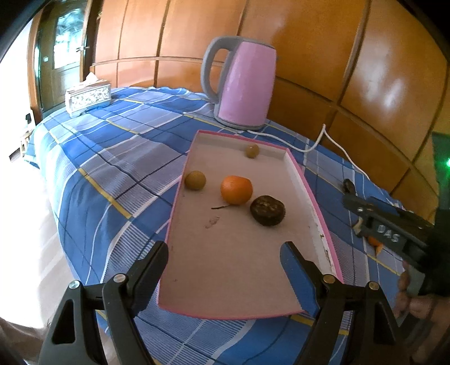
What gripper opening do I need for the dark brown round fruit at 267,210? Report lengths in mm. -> 46 mm
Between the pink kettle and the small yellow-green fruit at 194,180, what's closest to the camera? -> The small yellow-green fruit
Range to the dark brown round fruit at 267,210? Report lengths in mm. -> 206 mm
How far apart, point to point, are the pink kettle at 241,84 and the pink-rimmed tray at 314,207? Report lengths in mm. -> 321 mm
